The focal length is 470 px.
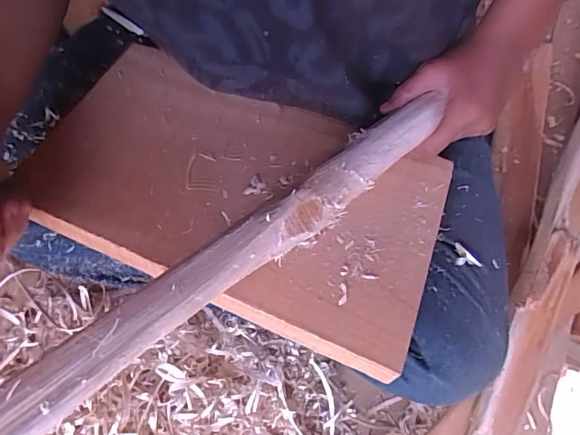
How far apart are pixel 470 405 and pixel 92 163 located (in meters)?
0.438

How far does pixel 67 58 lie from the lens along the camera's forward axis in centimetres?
45.1

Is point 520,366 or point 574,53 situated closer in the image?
point 520,366

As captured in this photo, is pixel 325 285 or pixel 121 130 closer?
pixel 325 285

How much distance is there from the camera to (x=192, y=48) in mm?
352

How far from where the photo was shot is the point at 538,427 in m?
0.554

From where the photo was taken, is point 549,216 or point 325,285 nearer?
point 325,285

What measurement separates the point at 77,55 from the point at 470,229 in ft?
1.344

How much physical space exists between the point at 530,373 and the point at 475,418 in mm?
72

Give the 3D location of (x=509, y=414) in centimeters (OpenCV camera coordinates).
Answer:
(21.4, 19.3, 47.3)

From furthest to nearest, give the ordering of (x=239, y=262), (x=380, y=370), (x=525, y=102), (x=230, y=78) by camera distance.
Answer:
1. (x=525, y=102)
2. (x=230, y=78)
3. (x=380, y=370)
4. (x=239, y=262)

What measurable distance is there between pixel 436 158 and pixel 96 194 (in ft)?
0.957

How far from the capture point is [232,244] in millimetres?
289

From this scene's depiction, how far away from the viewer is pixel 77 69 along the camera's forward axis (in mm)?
450

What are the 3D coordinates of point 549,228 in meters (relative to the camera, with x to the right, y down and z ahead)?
(0.263, 0.011, 0.494)

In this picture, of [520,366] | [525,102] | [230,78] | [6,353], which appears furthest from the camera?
[525,102]

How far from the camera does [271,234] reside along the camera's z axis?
0.295 m

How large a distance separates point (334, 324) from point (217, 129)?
19.7 cm

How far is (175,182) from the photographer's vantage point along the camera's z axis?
379 mm

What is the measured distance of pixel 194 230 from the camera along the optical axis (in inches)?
14.19

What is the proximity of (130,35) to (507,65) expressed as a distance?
350 millimetres

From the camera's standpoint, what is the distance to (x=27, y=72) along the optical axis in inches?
14.06

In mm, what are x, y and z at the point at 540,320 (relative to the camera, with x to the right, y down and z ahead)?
(254, 104, 492)
